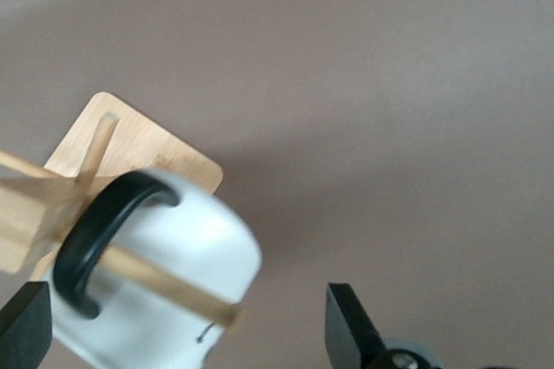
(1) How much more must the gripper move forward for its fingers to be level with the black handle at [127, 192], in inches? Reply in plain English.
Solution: Projected onto the approach axis, the distance from the fingertips to the black handle at [127, 192] comes to 0.8 inches.
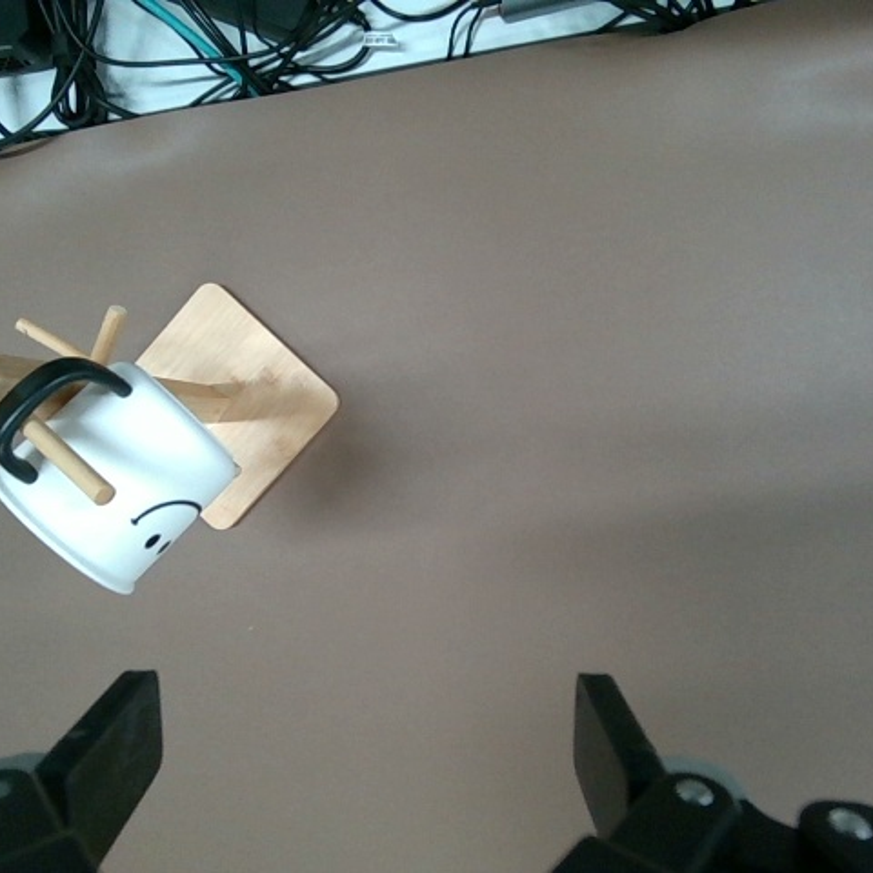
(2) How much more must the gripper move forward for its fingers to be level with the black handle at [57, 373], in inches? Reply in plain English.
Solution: Projected onto the approach axis, the distance from the fingertips to the black handle at [57, 373] comes to 5.9 inches.
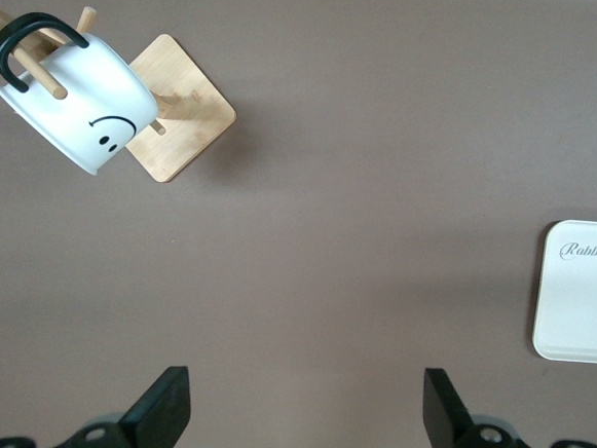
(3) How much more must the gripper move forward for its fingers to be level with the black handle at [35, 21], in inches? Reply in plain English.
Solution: Projected onto the approach axis, the distance from the fingertips to the black handle at [35, 21] comes to 5.4 inches.
